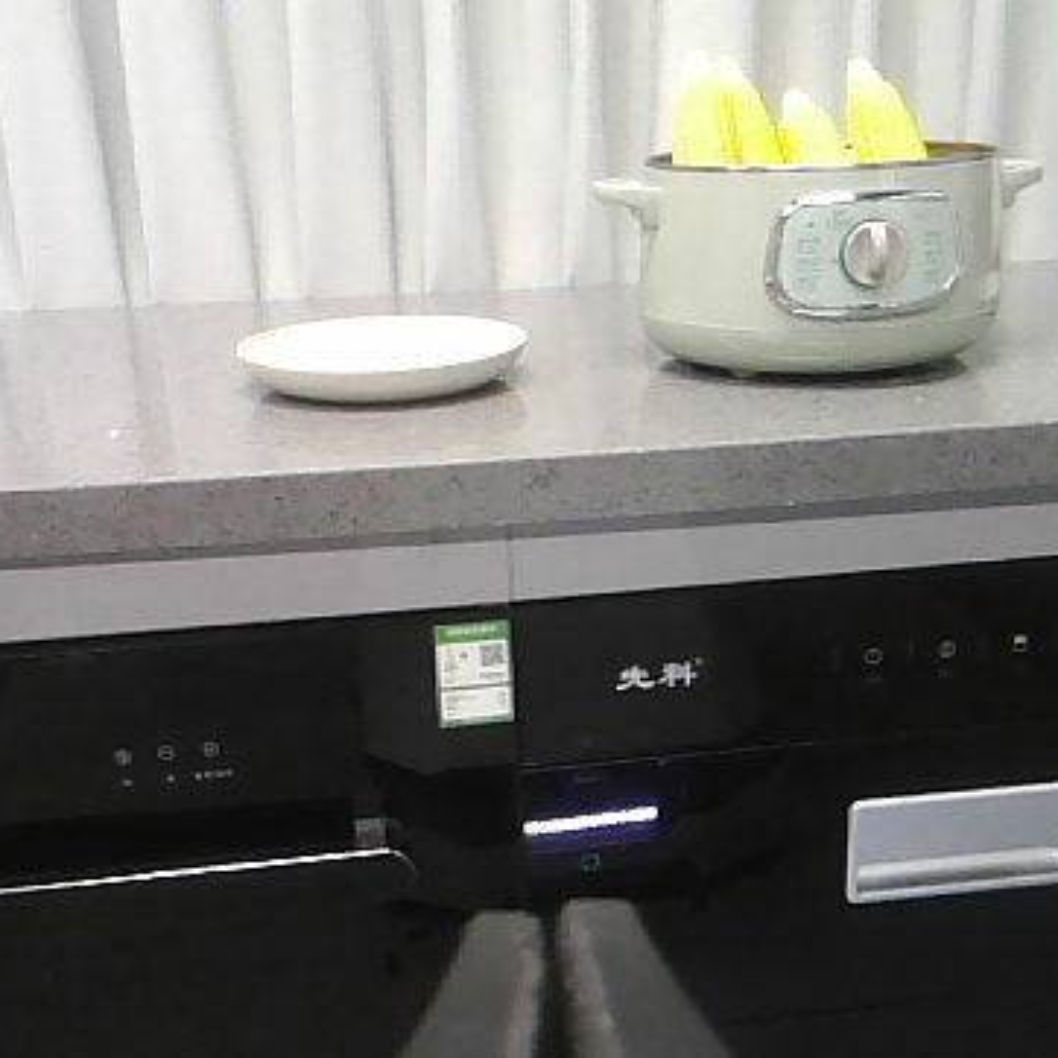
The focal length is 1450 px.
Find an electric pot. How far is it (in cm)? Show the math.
Pixel: (802, 270)
Edges: (817, 167), (826, 371)
Size in pixels = sqrt((826 - 817)^2 + (371 - 167)^2) = 204 px
True size ≈ 12.4 cm
Depth = focal length * true size / size in pixels = 1450 * 12.4 / 204 = 88.1 cm
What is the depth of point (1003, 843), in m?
0.963
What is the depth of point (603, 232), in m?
1.395
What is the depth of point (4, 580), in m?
0.795
